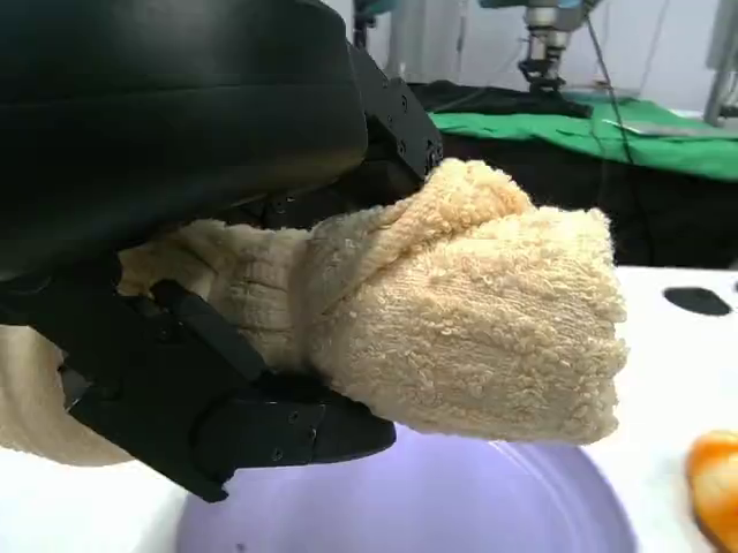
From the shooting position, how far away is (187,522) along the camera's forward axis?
0.663 ft

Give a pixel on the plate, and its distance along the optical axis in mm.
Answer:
(461, 507), 225 mm

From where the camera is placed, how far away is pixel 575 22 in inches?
42.04

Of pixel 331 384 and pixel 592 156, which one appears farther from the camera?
pixel 592 156

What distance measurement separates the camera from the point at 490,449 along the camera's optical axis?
0.849 ft

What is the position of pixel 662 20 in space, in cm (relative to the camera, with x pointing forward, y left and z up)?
(140.6, -90.0, 81.4)

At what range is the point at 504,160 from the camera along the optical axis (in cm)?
74.1

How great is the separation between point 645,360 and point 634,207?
472 millimetres

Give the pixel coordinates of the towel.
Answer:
(461, 324)

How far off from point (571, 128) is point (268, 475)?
2.415 ft

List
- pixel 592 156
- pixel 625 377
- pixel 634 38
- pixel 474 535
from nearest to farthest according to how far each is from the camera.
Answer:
pixel 474 535
pixel 625 377
pixel 592 156
pixel 634 38

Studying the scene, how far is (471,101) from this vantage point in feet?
3.113

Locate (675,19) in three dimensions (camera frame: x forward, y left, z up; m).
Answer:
(1.402, -0.937, 0.815)

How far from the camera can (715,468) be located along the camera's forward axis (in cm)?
22.2

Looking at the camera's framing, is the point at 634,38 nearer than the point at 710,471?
No

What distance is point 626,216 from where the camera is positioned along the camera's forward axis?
0.737 meters

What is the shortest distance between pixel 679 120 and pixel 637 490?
102.8cm

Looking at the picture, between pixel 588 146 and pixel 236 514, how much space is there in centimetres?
72.3

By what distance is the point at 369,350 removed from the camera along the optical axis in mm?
100
